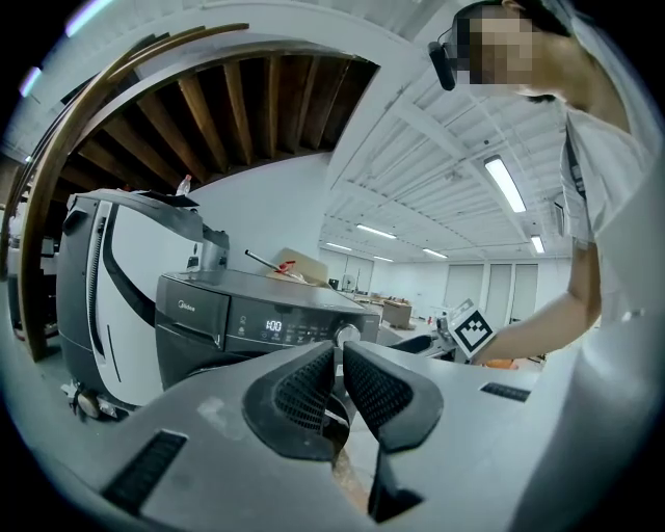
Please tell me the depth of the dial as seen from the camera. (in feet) 1.2 ft
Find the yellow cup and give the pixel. not visible
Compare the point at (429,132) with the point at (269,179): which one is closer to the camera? the point at (429,132)
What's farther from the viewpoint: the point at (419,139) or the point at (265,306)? the point at (419,139)
